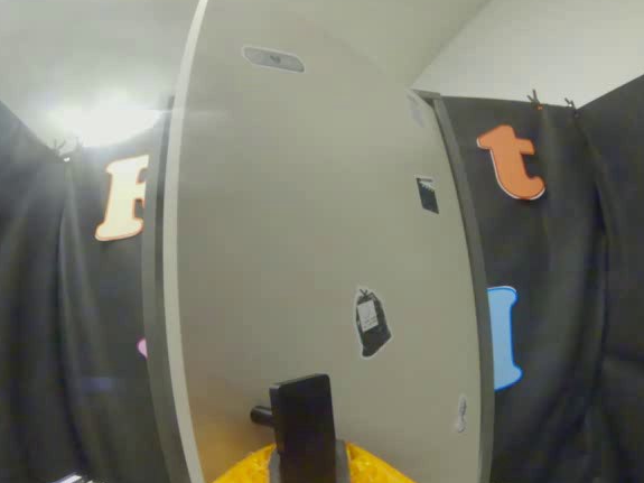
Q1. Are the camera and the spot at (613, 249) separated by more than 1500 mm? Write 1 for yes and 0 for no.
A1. 0

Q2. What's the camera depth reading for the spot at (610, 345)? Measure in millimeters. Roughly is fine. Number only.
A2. 738

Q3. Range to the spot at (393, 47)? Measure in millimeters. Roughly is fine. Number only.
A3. 1847

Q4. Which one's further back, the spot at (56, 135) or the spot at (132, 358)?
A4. spot at (56, 135)

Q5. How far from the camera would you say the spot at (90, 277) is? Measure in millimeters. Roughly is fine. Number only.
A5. 841

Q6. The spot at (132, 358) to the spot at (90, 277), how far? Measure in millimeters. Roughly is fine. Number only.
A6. 278

